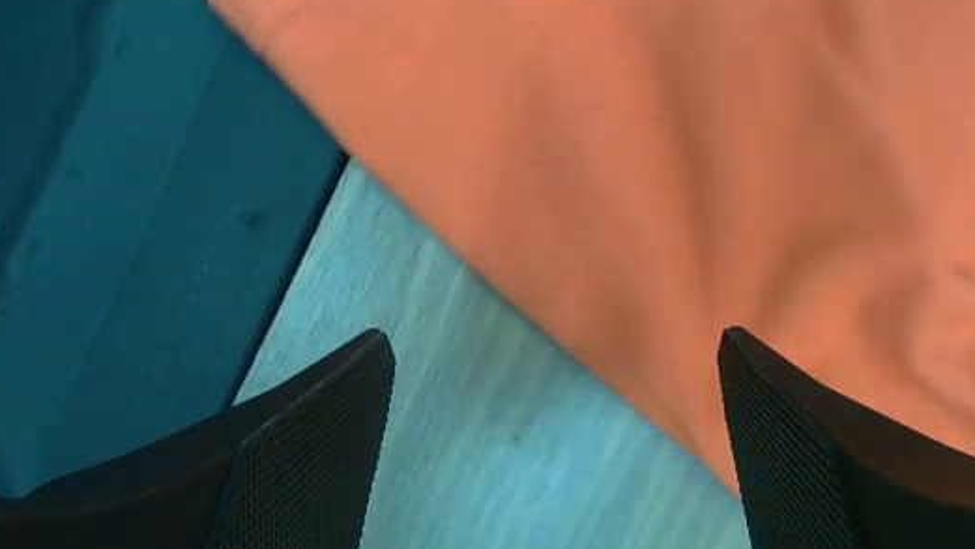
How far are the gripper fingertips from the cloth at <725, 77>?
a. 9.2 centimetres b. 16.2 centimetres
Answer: a.
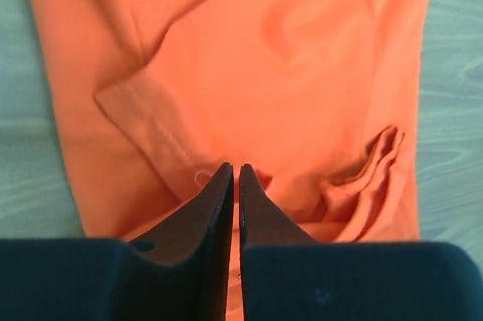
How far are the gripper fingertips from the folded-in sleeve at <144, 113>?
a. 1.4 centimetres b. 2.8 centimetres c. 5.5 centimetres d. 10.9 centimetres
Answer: c.
